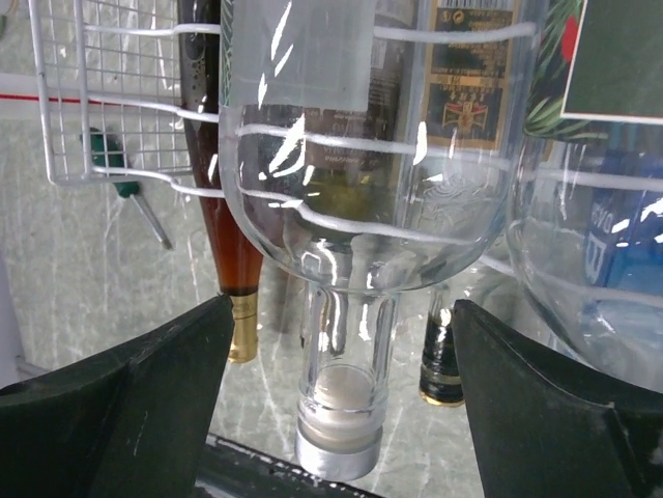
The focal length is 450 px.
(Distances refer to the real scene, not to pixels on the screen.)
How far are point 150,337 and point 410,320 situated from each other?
23.9 centimetres

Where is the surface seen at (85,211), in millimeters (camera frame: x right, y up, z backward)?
(-303, 47, -571)

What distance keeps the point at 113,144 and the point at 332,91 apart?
1.535 ft

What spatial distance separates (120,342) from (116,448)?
22.03 inches

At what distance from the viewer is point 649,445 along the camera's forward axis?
0.154ft

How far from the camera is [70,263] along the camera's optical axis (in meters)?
0.62

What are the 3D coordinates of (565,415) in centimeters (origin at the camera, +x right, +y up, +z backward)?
(3.3, -2.3, -6.1)

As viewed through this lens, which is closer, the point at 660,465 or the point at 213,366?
the point at 660,465

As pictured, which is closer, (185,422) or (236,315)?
(185,422)

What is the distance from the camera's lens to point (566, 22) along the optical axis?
2.87 inches

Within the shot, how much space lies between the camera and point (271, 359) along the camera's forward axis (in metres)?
0.42

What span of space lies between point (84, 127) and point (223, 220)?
0.334 feet

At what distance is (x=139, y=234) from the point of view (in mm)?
509

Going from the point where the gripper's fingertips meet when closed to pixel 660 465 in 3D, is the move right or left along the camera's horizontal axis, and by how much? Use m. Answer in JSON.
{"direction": "right", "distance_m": 0.032}

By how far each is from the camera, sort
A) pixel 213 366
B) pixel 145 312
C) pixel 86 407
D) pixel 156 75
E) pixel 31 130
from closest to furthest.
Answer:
1. pixel 86 407
2. pixel 213 366
3. pixel 156 75
4. pixel 145 312
5. pixel 31 130

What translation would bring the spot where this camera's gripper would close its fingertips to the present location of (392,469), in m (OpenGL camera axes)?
(0.045, -0.158, -0.206)

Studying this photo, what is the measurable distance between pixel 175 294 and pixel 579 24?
47.4 cm

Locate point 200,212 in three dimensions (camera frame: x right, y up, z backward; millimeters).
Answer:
(-125, 35, -438)

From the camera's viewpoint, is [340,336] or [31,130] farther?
[31,130]

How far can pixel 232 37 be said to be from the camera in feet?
0.35

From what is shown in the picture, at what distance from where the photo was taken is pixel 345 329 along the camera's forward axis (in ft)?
0.50

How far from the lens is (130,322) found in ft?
1.83

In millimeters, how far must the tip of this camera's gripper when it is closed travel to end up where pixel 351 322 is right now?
8

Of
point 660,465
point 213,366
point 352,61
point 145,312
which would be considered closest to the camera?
point 660,465

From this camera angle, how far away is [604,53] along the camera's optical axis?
0.07 metres

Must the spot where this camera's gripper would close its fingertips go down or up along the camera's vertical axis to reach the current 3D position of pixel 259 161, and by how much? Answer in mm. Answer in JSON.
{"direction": "up", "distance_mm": 41}
